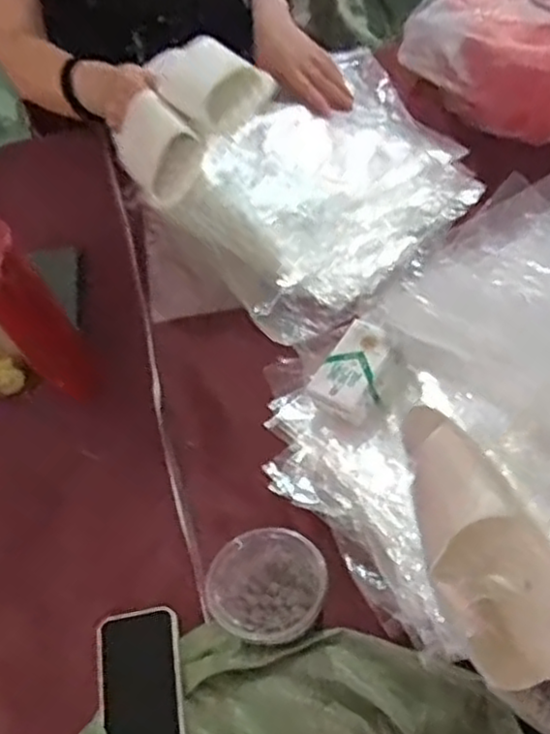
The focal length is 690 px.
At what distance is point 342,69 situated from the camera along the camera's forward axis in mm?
1132

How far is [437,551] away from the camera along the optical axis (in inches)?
18.07

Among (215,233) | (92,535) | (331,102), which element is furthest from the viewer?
(331,102)

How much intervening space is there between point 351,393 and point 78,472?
0.319 meters

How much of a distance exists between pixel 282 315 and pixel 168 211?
0.632 feet

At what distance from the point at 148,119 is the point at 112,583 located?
0.538 metres

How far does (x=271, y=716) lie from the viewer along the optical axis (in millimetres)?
637

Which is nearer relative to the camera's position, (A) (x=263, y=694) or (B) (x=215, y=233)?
(A) (x=263, y=694)

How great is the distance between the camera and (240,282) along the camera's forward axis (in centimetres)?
93.7

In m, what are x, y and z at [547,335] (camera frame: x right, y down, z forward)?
(0.287, -0.031, 0.723)

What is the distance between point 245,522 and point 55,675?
247 millimetres

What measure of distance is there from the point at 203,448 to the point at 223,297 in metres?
0.201

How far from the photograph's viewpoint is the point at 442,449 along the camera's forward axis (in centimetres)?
46.2

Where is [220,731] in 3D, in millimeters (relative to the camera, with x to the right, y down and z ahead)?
(-59, 358, 640)

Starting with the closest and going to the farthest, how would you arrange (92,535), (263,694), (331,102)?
1. (263,694)
2. (92,535)
3. (331,102)

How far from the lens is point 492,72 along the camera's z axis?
98.6cm

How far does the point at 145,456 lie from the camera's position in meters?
0.837

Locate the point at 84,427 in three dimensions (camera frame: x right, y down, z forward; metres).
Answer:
(-0.212, 0.082, 0.867)

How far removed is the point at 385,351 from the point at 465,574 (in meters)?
0.374

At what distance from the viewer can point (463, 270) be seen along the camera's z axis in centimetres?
81.0

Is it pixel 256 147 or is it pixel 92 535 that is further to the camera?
pixel 256 147

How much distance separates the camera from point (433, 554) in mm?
461
